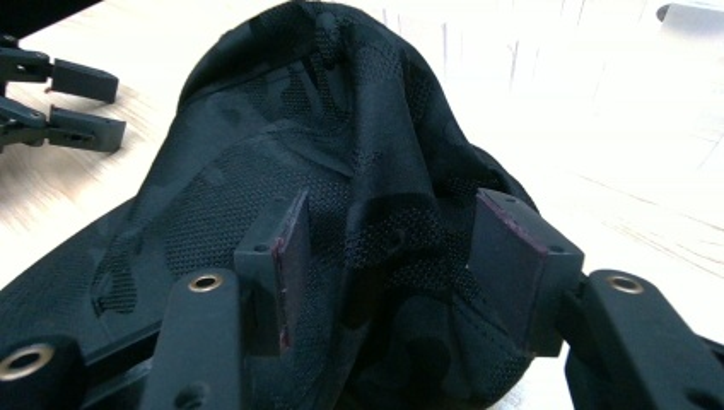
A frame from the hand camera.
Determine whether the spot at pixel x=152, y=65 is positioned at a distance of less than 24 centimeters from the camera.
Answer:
No
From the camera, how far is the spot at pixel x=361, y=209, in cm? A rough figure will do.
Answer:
9
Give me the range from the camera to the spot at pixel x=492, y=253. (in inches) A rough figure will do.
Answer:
4
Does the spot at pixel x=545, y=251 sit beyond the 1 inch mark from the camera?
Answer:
Yes
